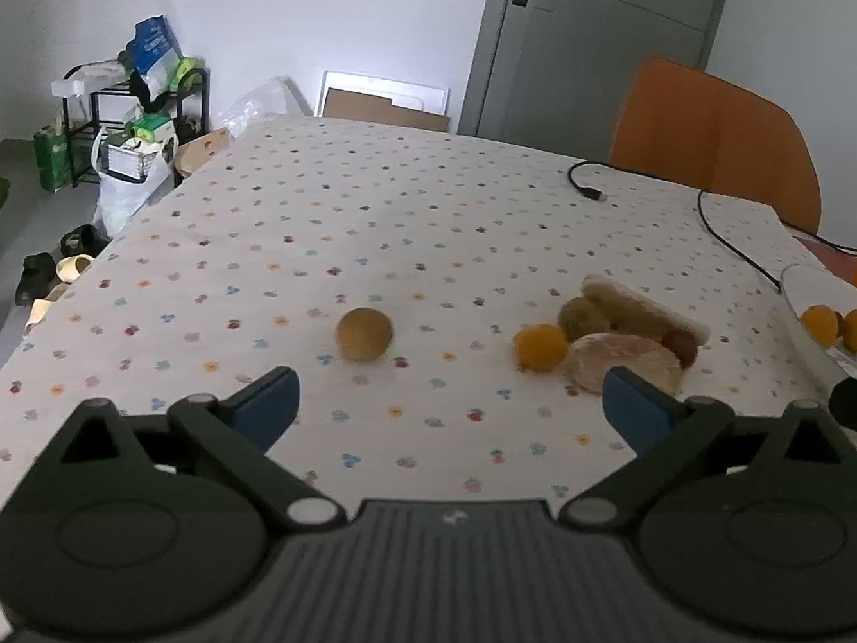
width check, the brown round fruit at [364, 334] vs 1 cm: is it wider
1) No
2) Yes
2
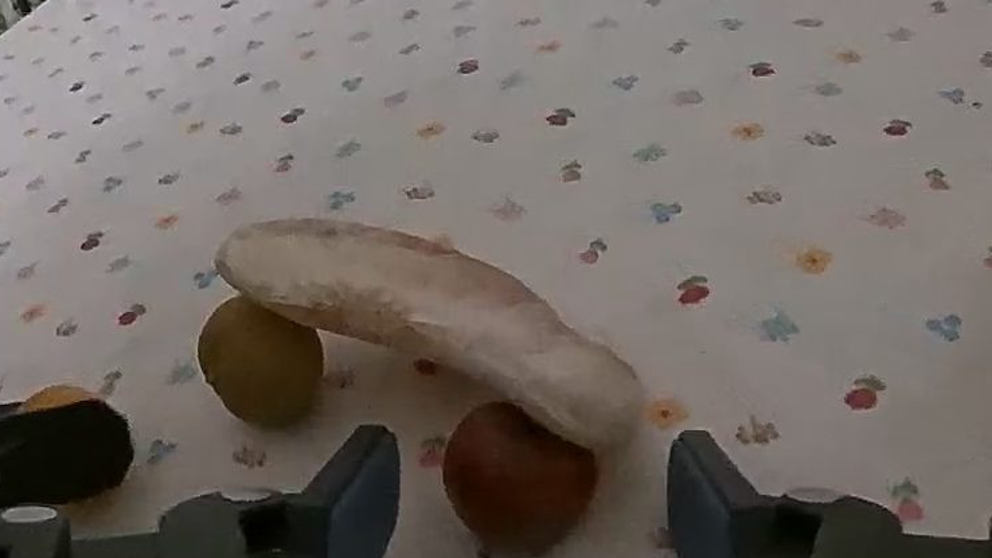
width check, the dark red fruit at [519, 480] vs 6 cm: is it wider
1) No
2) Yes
1
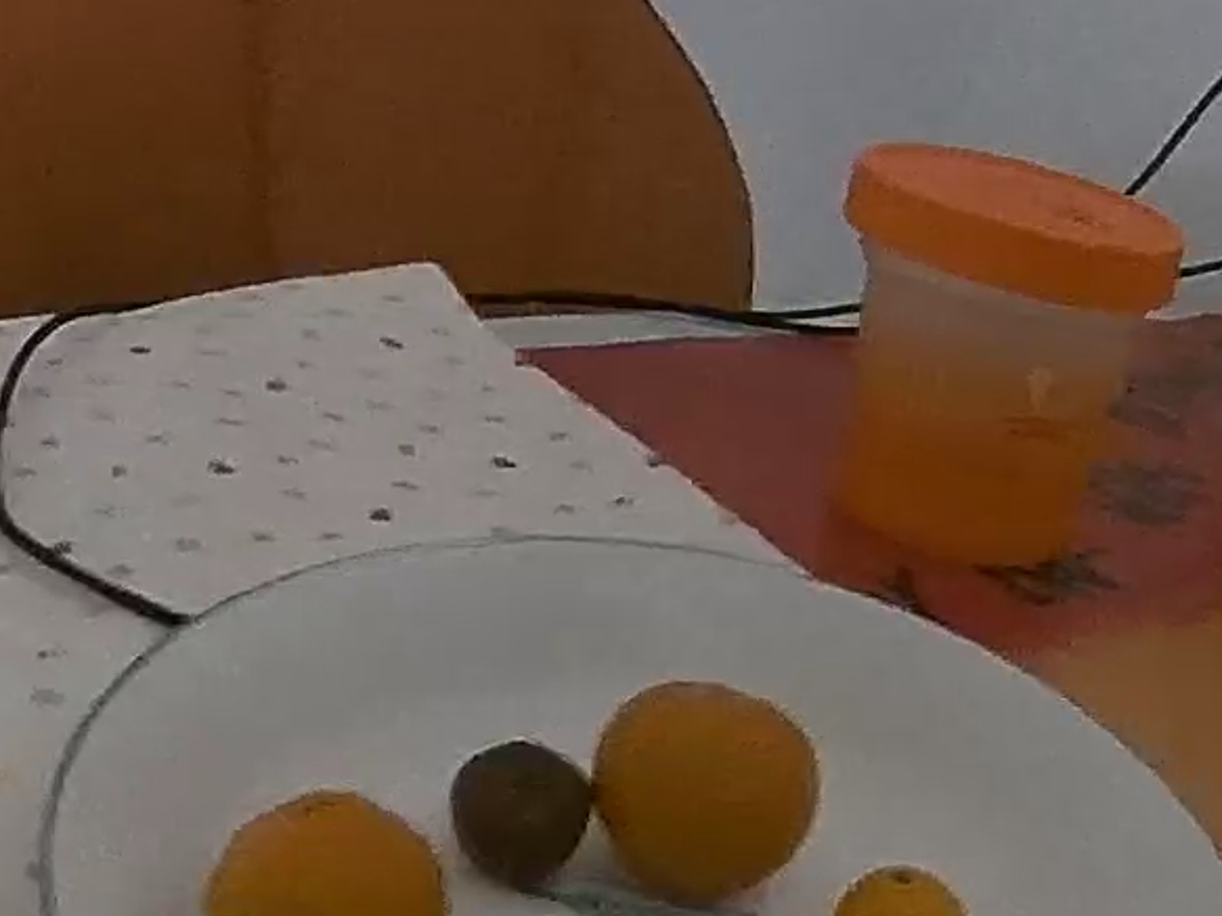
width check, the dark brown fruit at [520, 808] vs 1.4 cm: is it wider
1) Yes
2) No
1
